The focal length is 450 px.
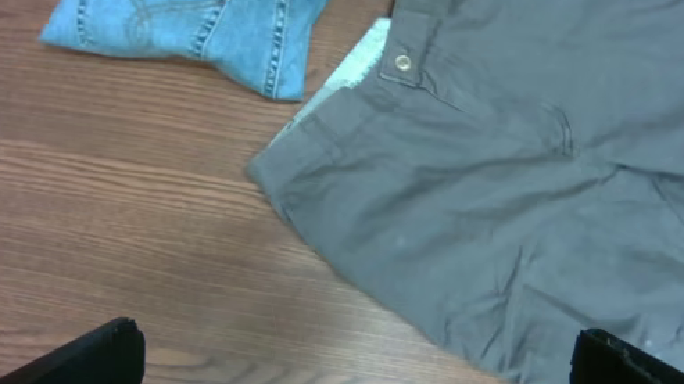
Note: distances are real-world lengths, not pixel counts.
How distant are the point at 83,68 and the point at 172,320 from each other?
25.5 centimetres

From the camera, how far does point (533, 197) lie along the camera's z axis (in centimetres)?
44.5

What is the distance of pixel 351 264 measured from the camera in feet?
1.415

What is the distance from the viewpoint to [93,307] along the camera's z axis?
418 millimetres

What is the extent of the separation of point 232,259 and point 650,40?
49.2 cm

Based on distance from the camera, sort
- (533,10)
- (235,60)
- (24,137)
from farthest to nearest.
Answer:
(533,10) > (24,137) > (235,60)

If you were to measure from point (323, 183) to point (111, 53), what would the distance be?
0.230m

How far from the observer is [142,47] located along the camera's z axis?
0.403 meters

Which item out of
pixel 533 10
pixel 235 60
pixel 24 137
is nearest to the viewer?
pixel 235 60

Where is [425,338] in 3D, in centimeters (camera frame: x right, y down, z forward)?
(8.0, 14.0, 42.7)

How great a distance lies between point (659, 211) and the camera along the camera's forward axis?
44.9cm

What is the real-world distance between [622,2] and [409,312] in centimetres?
40.3

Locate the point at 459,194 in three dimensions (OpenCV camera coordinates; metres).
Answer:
(0.117, 0.003, 0.442)

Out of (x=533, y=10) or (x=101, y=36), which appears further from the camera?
(x=533, y=10)

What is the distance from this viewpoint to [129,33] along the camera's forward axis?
1.304ft

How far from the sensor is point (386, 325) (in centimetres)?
42.7

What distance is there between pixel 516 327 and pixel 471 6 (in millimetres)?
330

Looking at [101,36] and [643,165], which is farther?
[643,165]

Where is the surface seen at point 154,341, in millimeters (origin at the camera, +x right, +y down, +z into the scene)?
(-170, 136, 417)

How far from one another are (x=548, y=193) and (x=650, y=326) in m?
0.167

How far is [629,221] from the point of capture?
0.447 m

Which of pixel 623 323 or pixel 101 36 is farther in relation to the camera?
pixel 623 323

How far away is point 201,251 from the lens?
427 mm
